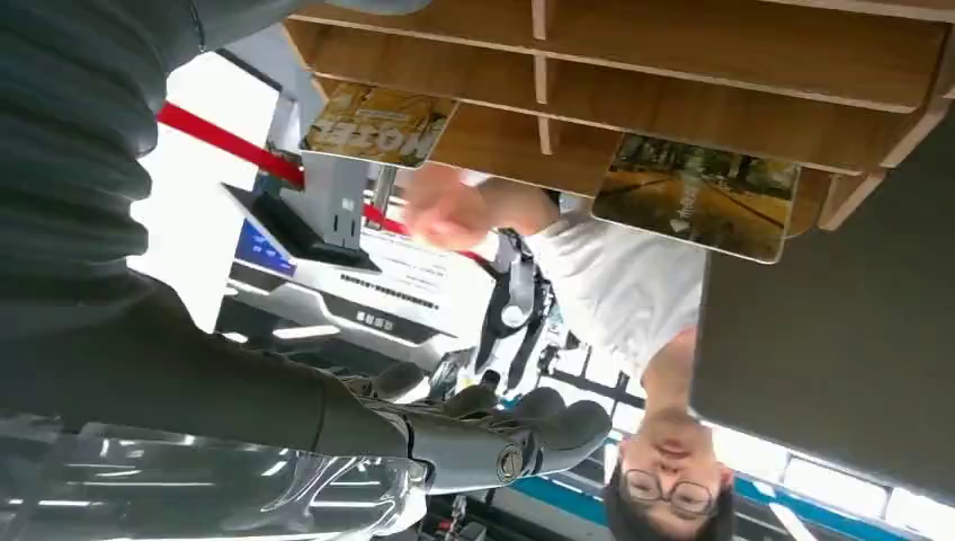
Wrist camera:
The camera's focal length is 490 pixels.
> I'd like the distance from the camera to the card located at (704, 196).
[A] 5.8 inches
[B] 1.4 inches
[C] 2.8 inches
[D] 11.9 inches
A
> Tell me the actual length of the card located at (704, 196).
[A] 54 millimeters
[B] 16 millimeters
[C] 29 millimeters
A
